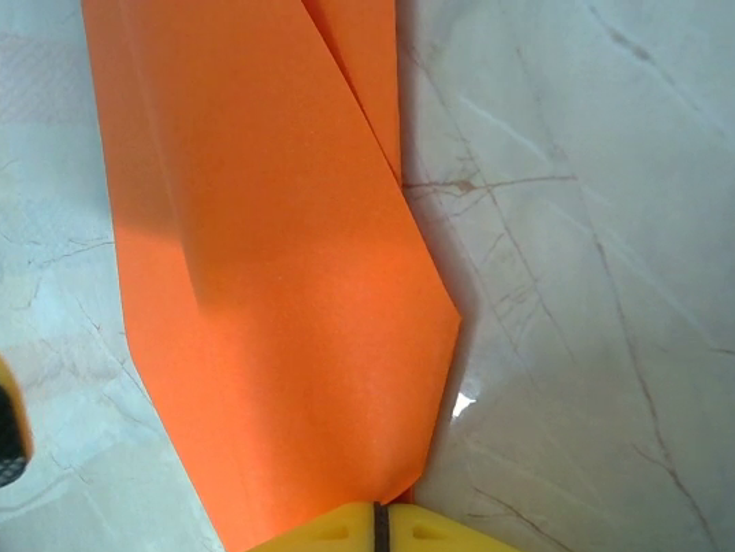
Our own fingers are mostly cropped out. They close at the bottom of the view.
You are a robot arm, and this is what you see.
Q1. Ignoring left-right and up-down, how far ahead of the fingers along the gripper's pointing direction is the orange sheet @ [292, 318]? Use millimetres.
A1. about 15 millimetres

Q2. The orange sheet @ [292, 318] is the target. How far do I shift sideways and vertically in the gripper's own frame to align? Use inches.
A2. 0.6 inches to the left, then 1.3 inches up

